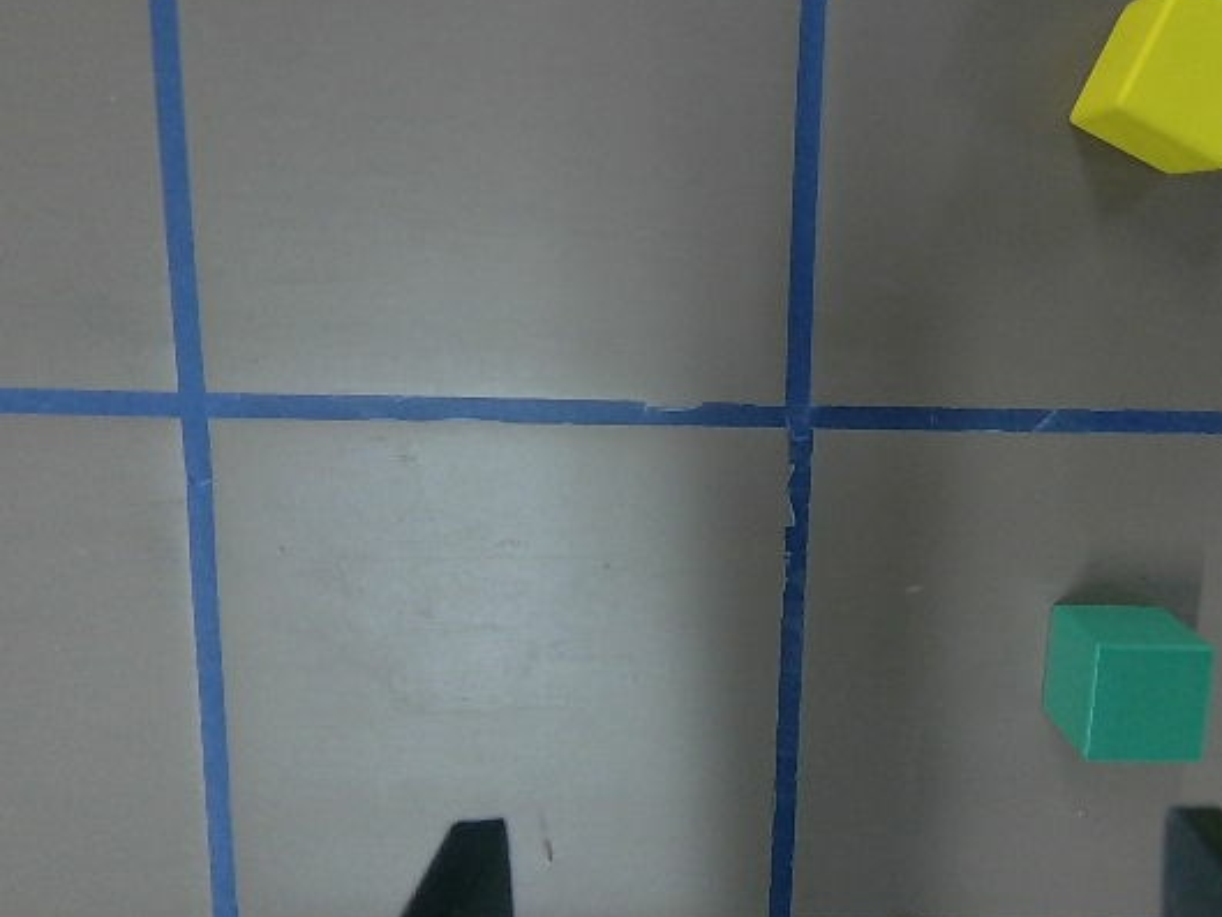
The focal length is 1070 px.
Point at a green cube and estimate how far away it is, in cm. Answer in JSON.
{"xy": [1126, 689], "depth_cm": 42.0}
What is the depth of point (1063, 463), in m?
0.453
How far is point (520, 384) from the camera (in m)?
0.430
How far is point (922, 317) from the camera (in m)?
0.436
